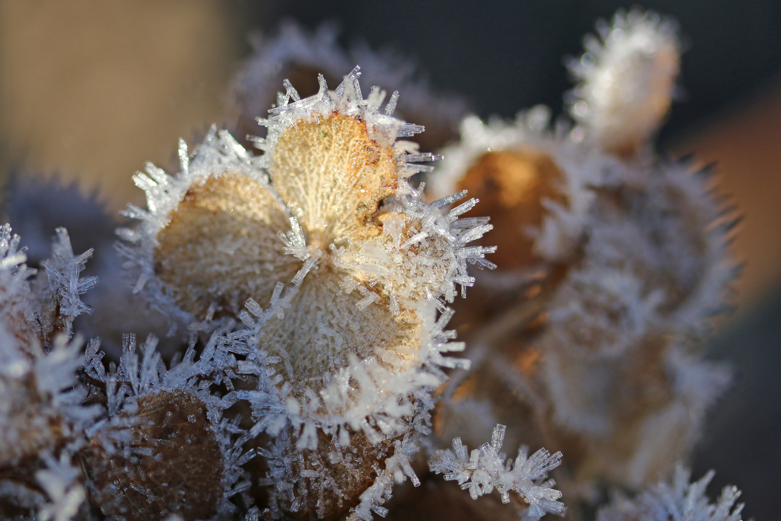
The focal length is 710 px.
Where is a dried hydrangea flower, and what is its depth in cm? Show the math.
Location: (592, 297)
Endpoints: (615, 480), (619, 20)
Size in the image = √((619 − 615)² + (480 − 20)²) = 460 px
Physical size ≈ 5.1 cm
Distance from the camera = focal length × physical size ÷ size in the image = 710 × 5.1 ÷ 460 = 7.9 cm
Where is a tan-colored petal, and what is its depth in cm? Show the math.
Location: (224, 246)
Endpoints: (177, 304), (268, 190)
Size in the image = √((268 − 177)² + (304 − 190)²) = 146 px
Physical size ≈ 1.1 cm
Distance from the camera = focal length × physical size ÷ size in the image = 710 × 1.1 ÷ 146 = 5.3 cm
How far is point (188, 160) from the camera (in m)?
0.05
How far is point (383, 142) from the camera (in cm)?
4.9
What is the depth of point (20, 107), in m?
0.09
